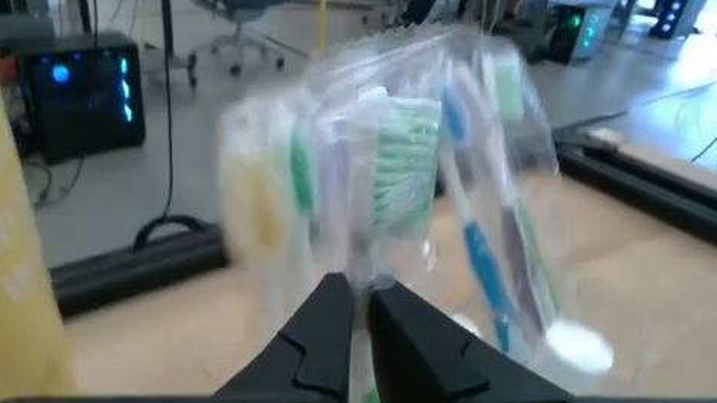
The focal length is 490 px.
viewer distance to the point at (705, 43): 5.34m
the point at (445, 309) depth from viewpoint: 0.33m
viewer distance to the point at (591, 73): 4.18m
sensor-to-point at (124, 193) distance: 1.89m
